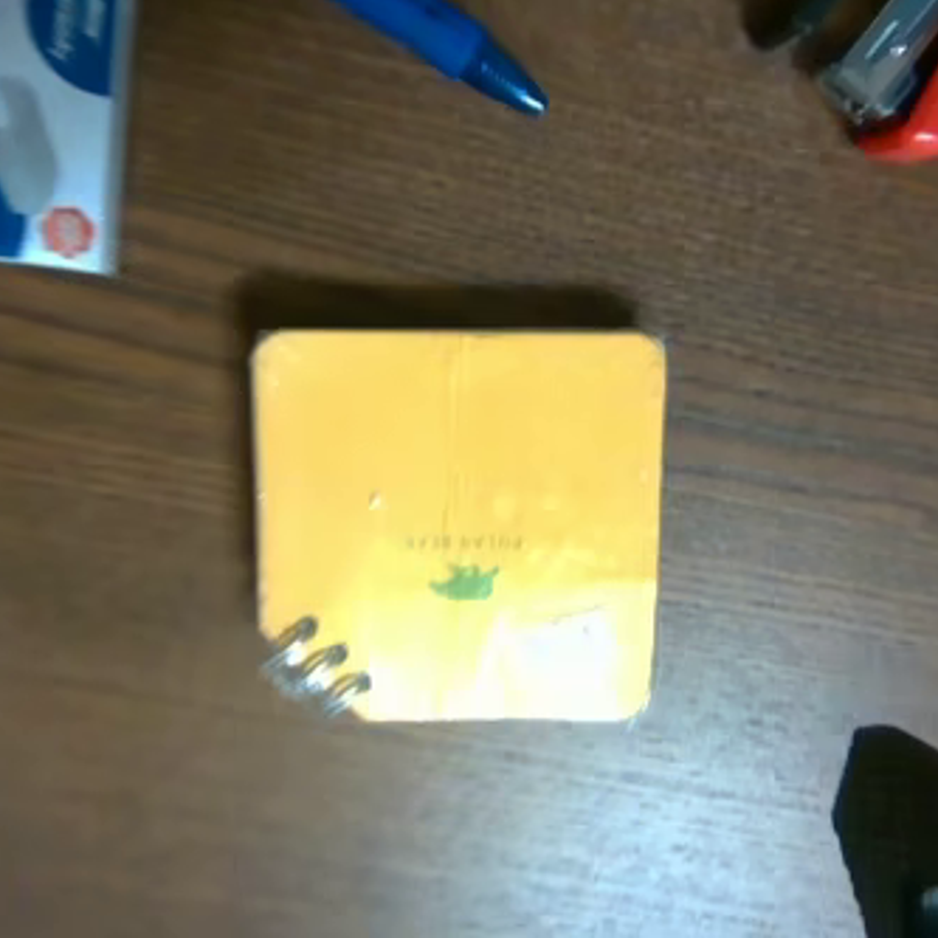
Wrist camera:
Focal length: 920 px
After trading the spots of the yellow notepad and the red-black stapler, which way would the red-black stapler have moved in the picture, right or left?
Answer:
left
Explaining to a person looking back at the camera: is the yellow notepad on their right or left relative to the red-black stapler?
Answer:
right
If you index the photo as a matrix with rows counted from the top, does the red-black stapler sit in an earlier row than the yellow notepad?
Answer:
yes
